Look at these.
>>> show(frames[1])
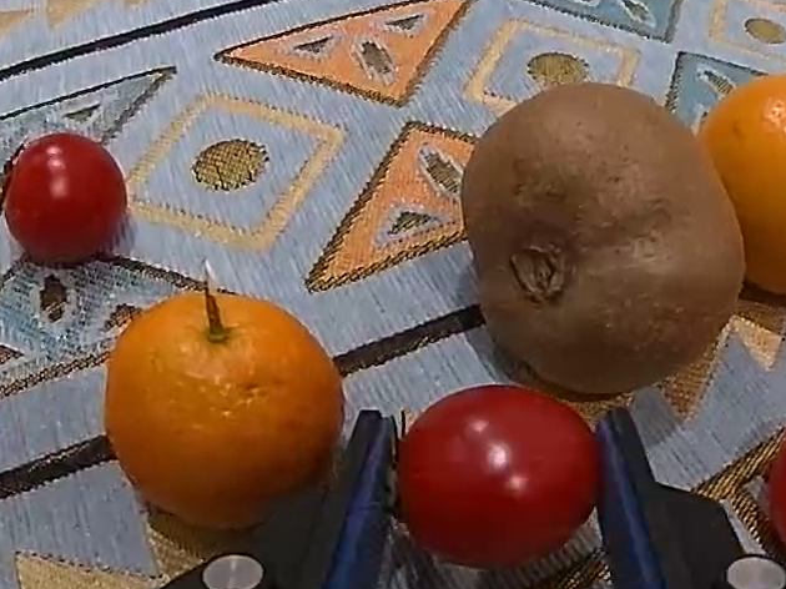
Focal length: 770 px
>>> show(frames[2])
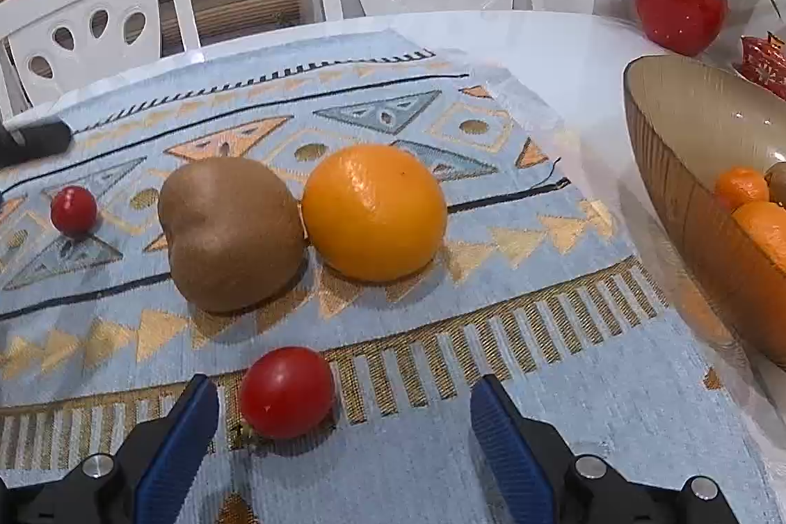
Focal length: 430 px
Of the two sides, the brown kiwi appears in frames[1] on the right.
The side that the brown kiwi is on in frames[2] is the left.
